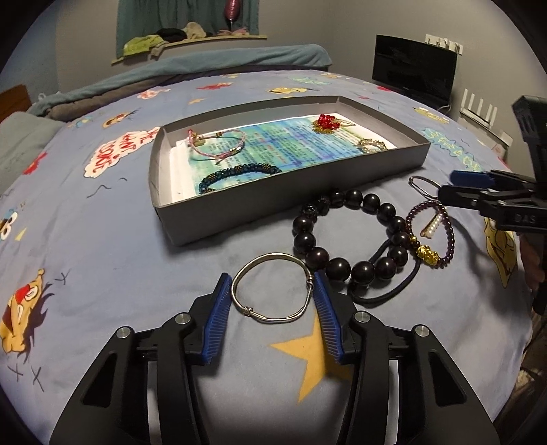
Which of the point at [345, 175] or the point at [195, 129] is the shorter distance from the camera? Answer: The point at [345, 175].
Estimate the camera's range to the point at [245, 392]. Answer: Around 2.9 inches.
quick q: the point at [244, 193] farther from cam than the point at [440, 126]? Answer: No.
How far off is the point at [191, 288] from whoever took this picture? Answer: Around 4.5 inches.
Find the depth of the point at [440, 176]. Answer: Around 7.8 inches.
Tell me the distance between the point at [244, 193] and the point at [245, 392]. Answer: Around 4.4 inches.
